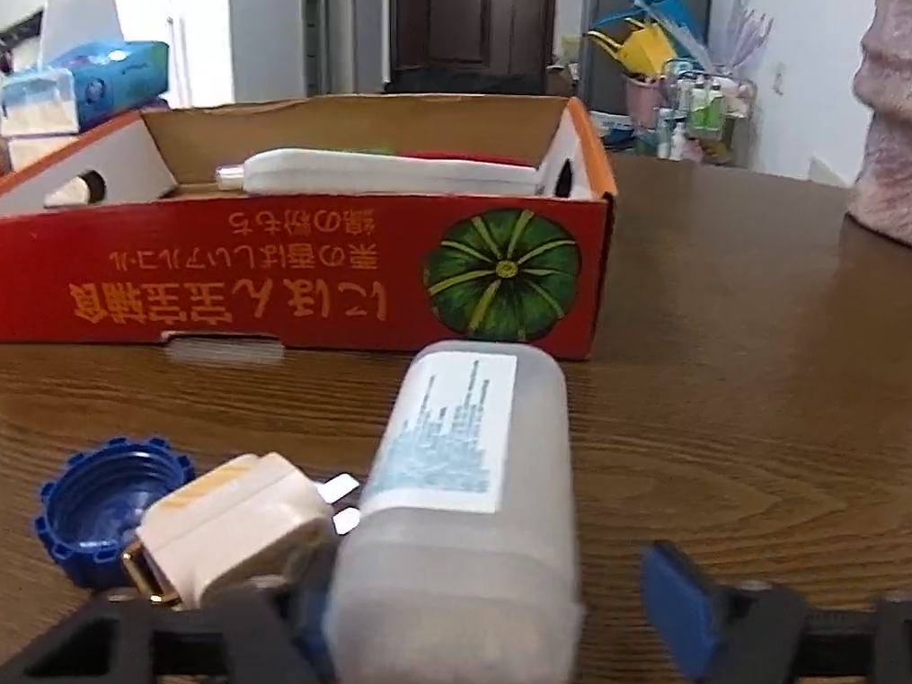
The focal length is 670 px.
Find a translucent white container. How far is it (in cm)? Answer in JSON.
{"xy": [471, 519], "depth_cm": 11.0}
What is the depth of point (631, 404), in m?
0.257
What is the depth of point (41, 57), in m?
0.382
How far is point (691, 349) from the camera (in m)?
0.293
